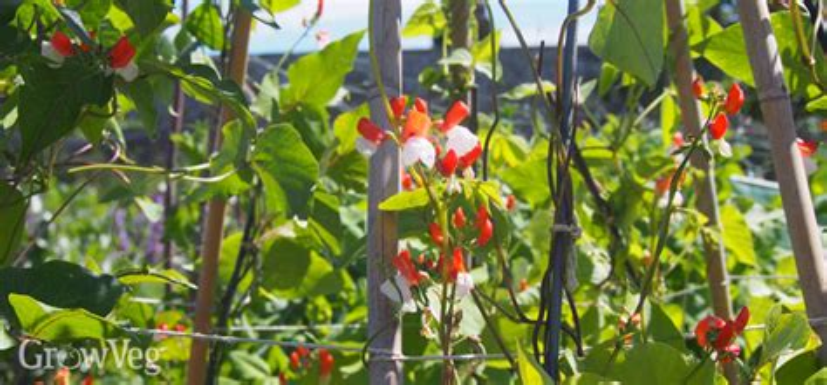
**Relative to the green leaf at (60, 323), how far back does the twining stem at (660, 236) sit?**
0.8 ft, approximately.

**Straight-line distance, the green leaf at (60, 323) to the twining stem at (660, 236)?**
About 2.0 ft.

**Compute the depth of the red and white flower cluster at (444, 183) in camera coordinates.**
It's about 5.5 ft away.

**Checking: how far is the red bean flower at (721, 335) from my camera right now?**
Its depth is about 5.5 ft.

**How far is the red and white flower cluster at (444, 183) away from the red bean flower at (721, 335)?**
Roughly 1.0 ft in a straight line.

**What's the camera's distance to point (456, 122)?**
Approximately 5.4 ft.

**Where along the depth axis is point (96, 74), counting from the camera?**
It's roughly 5.7 ft from the lens.

